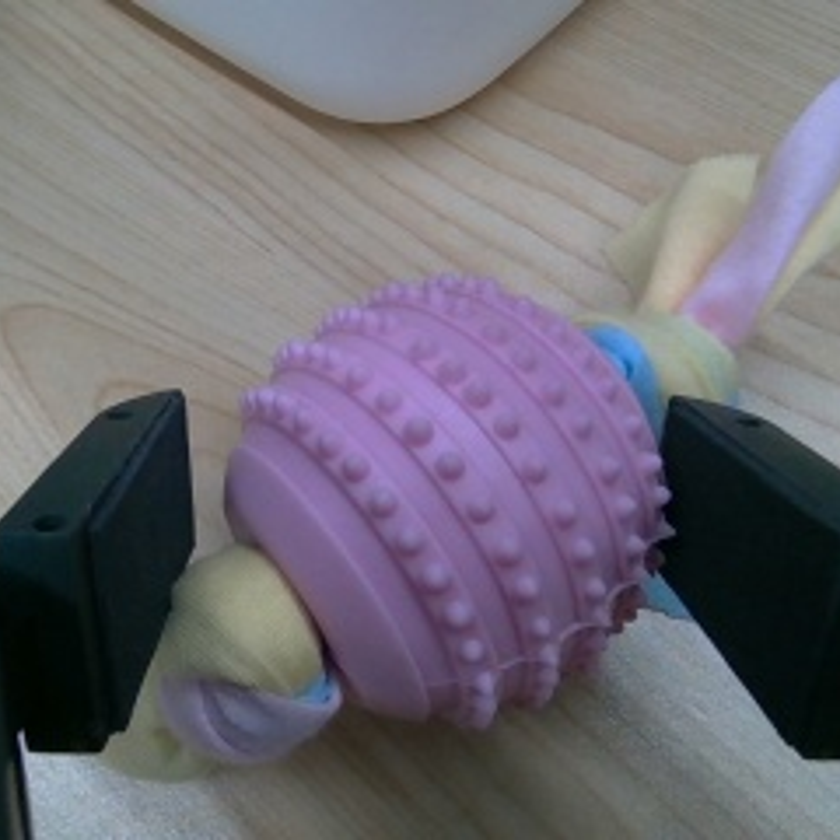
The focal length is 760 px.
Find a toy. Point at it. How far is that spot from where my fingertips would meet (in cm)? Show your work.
Where the fingertips would meet: pixel (419, 463), depth ~ 11.2 cm
Toy: pixel (446, 484), depth ~ 7.1 cm
Forward = object depth - fingertip depth = 7.1 - 11.2 = -4.1 cm
Right of the fingertips ~ -0.1 cm
Down from the fingertips ~ 0.0 cm
Distance = sqrt(forward**2 + right**2 + down**2) = sqrt((-4.1)**2 + (-0.1)**2 + 0.0**2) = 4.1 cm
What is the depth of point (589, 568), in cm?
7.5
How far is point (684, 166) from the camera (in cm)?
16.1
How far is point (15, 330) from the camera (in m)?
0.153
